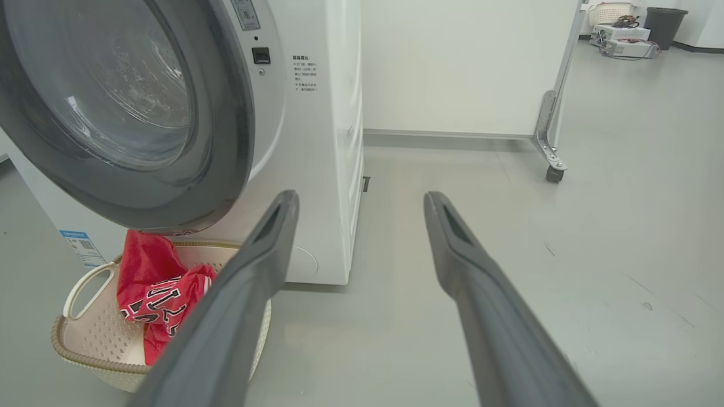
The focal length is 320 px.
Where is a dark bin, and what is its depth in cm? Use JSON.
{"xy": [664, 26], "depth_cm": 221.2}
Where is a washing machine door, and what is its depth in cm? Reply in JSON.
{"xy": [225, 99], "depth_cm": 32.9}
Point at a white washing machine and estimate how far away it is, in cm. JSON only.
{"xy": [323, 99], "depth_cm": 42.0}
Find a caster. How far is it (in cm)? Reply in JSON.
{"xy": [554, 173], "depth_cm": 93.3}
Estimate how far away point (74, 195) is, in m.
0.490
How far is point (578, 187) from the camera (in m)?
0.932
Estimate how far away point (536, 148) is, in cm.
102.9
